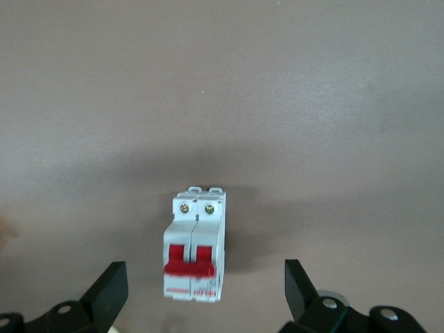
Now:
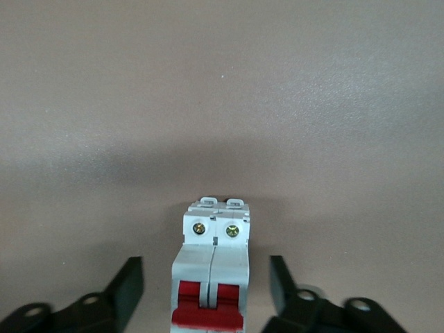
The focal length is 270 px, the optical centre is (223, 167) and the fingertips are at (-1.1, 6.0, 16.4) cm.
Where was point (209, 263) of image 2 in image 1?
[190, 231]
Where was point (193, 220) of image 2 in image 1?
[180, 202]
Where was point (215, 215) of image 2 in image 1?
[197, 198]
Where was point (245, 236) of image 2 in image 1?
[219, 213]
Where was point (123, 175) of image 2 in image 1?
[127, 171]
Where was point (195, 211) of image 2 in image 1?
[182, 196]
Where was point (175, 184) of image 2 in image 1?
[169, 177]
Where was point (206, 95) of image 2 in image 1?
[190, 106]
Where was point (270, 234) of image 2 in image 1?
[243, 214]
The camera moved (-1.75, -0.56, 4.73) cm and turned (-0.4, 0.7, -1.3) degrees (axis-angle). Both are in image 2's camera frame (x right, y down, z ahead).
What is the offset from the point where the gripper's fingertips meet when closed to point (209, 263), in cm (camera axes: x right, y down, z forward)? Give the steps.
Same point in image 1: (190, 231)
Lens distortion: small
With the camera's turn undone = (190, 231) rotated by (0.4, -0.7, 1.3) degrees = (185, 228)
Shift in y = 228 - 263 = -35 px
Pixels from centre = 228 - 167 = 61 px
Depth = (focal length * move down - pixels from centre * move ahead) / shift = (270 * (-0.56) - 61 * 4.73) / (-35) = (-151.2 - 288.53) / (-35) = -439.73 / (-35) = 12.6 cm
Right of the camera = (x - centre x) * depth / focal length = (209 - 223) * 12.6 / 270 = -0.7 cm
Down from the camera = (y - centre y) * depth / focal length = (263 - 167) * 12.6 / 270 = 4.5 cm
Offset = (right, down, depth) - fingertips = (-0.7, 4.5, 12.6) - (-1.1, 6.0, 16.4) = (0.4, -1.5, -3.8) cm
Between the fingers? no
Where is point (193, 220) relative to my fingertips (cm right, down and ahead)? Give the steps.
Same point in image 1: (180, 202)
Lens distortion: small
With the camera's turn undone = (180, 202) rotated by (0.4, -0.7, 1.3) degrees = (176, 199)
Shift in y = 199 - 220 = -21 px
Pixels from centre = 199 - 167 = 32 px
Depth = (focal length * move down - pixels from centre * move ahead) / shift = (270 * (-0.56) - 32 * 4.73) / (-21) = (-151.2 - 151.36) / (-21) = -302.56 / (-21) = 14.4 cm
Right of the camera = (x - centre x) * depth / focal length = (193 - 223) * 14.4 / 270 = -1.6 cm
Down from the camera = (y - centre y) * depth / focal length = (220 - 167) * 14.4 / 270 = 2.8 cm
Offset = (right, down, depth) - fingertips = (-1.6, 2.8, 14.4) - (-1.1, 6.0, 16.4) = (-0.5, -3.2, -2.0) cm
Between the fingers? no
